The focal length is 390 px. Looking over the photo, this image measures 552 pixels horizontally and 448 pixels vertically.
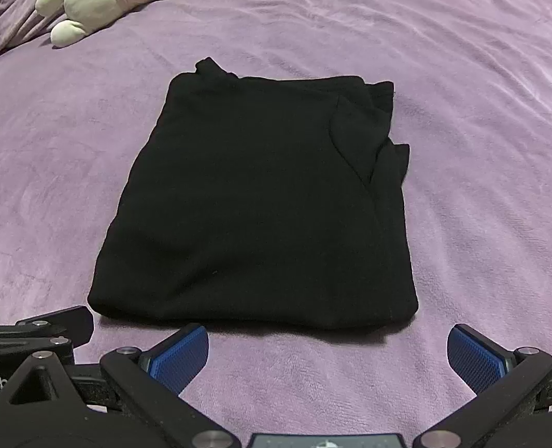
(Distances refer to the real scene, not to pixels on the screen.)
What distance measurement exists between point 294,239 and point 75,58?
0.595 m

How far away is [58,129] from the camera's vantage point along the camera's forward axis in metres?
0.454

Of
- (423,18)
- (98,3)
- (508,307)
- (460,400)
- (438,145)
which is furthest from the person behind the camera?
(98,3)

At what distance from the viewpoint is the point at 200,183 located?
0.296 meters

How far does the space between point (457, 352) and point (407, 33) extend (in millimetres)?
456

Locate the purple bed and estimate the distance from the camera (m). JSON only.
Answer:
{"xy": [528, 145], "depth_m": 0.311}

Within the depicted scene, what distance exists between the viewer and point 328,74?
413 mm

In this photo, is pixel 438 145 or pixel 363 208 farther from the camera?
pixel 438 145

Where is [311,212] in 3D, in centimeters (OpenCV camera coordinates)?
(2.4, -0.8, 26.5)

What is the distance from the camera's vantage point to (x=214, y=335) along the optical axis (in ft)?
0.832

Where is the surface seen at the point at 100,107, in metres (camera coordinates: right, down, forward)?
(-0.238, -0.154, 0.463)

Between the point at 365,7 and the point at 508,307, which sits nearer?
the point at 508,307

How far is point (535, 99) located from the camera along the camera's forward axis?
0.346 m

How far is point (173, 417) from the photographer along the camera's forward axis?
0.204ft

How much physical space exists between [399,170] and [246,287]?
16.0 cm

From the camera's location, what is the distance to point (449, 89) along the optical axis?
373 millimetres

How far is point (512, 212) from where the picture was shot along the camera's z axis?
10.67 inches

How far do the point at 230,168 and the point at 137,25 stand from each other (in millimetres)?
500

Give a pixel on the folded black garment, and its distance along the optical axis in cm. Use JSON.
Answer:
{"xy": [259, 208], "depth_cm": 27.2}
